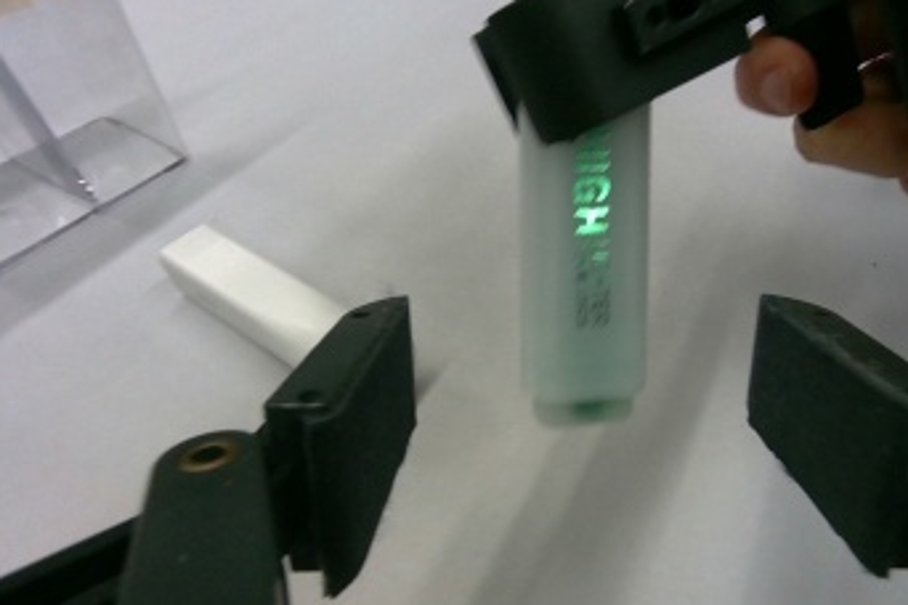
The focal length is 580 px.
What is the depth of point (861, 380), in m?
0.072
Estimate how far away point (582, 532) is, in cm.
15.3
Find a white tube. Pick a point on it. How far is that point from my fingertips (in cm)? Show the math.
Where the fingertips would meet: at (587, 333), depth ≈ 11.4 cm
White tube: at (582, 221), depth ≈ 10.6 cm
Ahead = object depth − fingertip depth = 10.6 − 11.4 = -0.8 cm
Right of the fingertips ≈ -0.2 cm
Down from the fingertips ≈ -2.1 cm
Total distance = √(ahead² + right² + down²) = √((-0.8)² + (-0.2)² + (-2.1)²) = 2.3 cm
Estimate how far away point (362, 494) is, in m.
0.073
